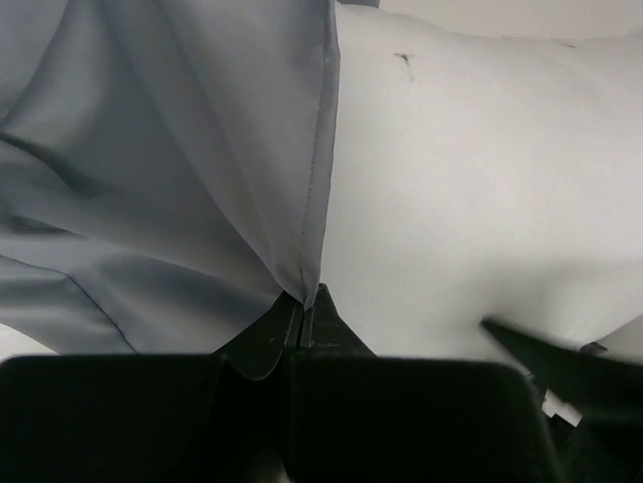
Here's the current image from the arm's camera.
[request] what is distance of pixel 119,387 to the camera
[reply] 1.2 inches
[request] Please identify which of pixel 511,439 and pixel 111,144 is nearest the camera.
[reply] pixel 511,439
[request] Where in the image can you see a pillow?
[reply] 482,181
